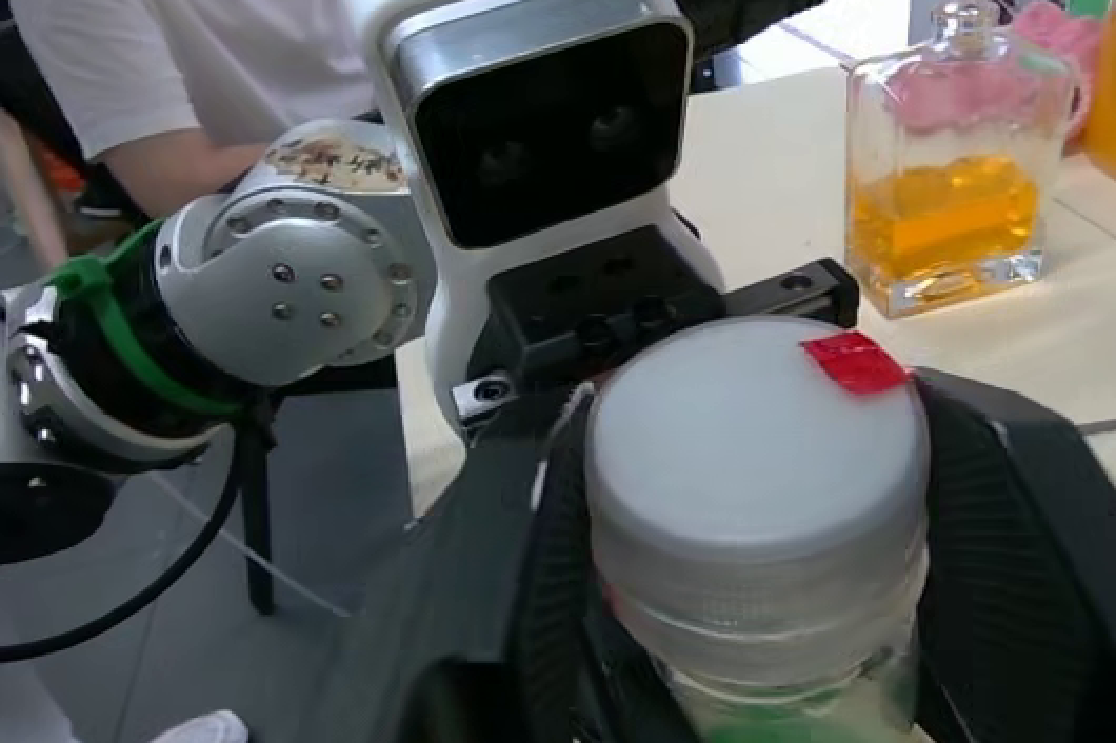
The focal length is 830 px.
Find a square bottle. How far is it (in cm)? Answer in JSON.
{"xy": [948, 179], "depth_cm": 39.0}
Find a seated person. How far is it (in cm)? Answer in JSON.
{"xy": [175, 1], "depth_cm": 81.6}
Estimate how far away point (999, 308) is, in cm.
42.1
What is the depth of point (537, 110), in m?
0.113
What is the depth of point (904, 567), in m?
0.083
